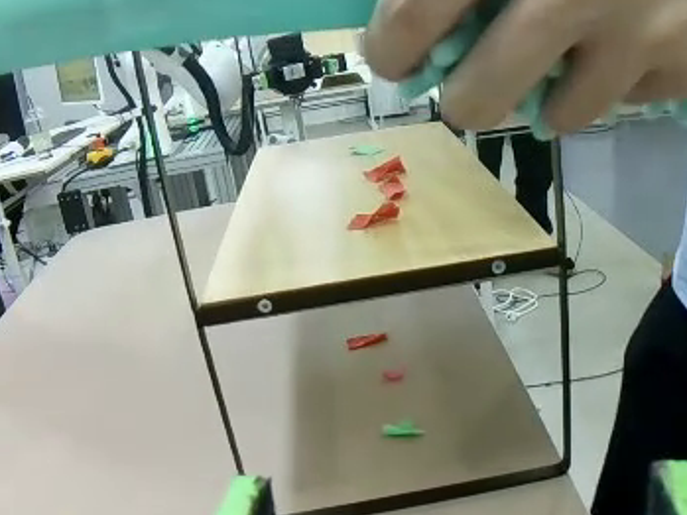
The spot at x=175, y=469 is 0.000 meters above the tabletop.
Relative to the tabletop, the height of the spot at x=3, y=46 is 0.311 meters.
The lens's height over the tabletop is 0.301 meters.
